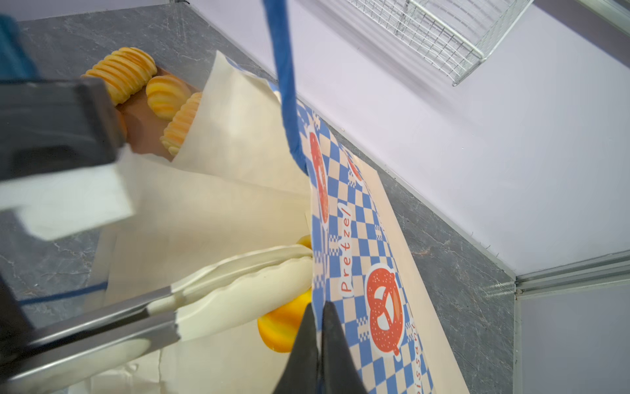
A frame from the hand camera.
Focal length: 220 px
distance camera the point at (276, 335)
16.4 cm
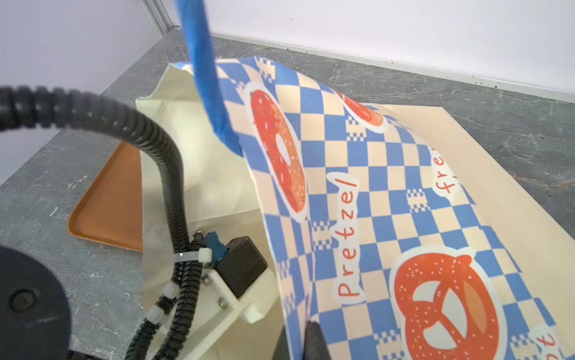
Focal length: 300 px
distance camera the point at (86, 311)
40.3 cm
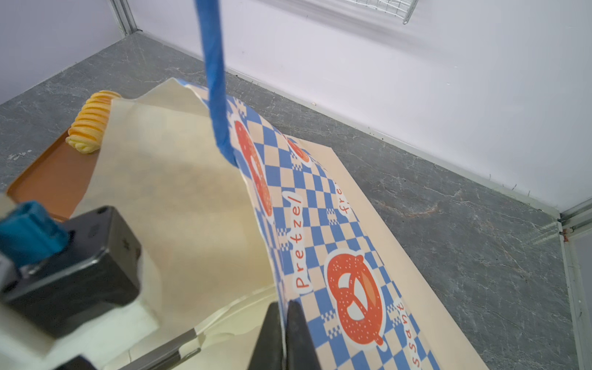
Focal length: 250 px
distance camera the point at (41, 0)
52.6 cm
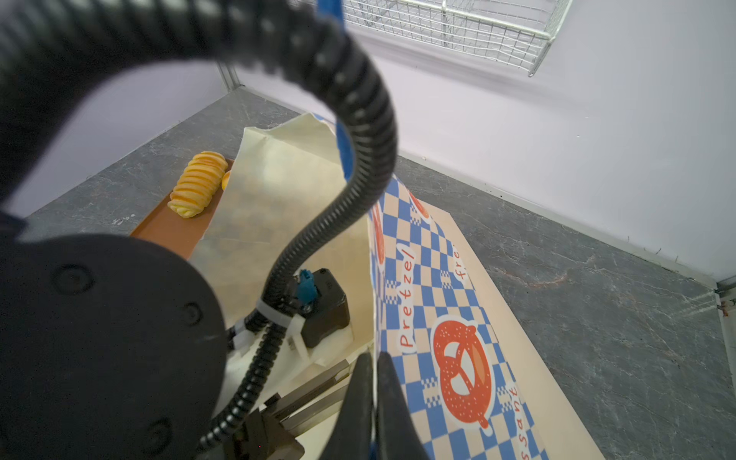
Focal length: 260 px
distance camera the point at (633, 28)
31.9 cm
